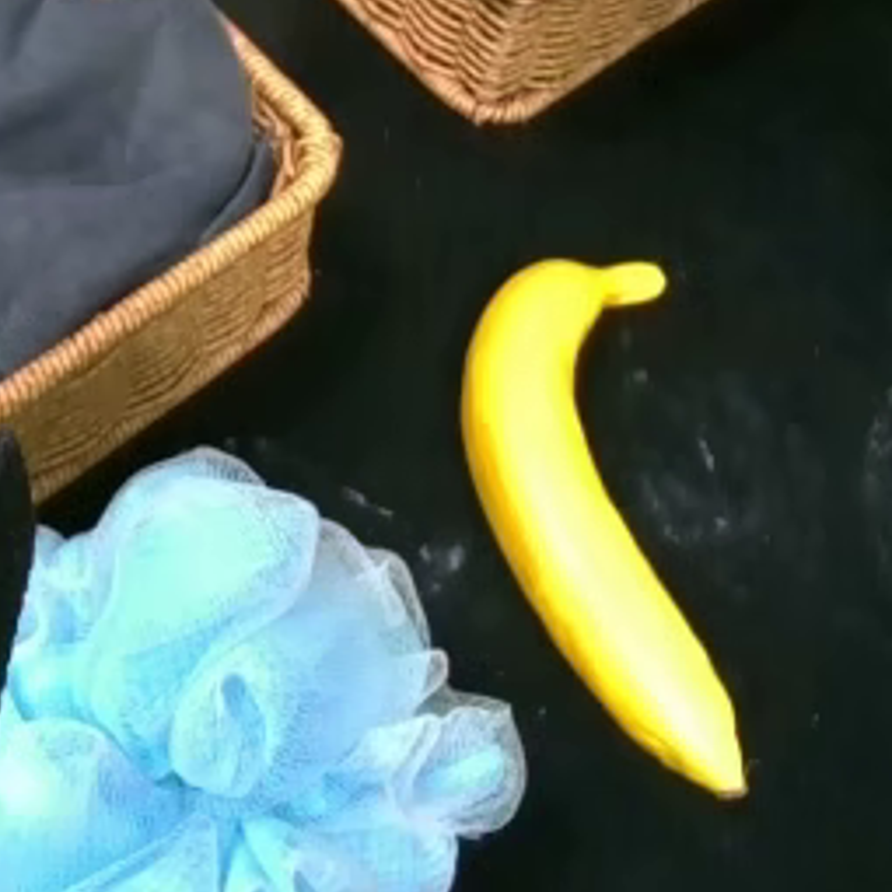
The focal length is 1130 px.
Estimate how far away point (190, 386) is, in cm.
36.4
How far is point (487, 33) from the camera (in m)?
0.40
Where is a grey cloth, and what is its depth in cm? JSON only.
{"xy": [47, 148], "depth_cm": 33.7}
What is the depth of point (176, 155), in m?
0.33
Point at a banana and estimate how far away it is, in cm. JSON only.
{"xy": [613, 620], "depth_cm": 33.0}
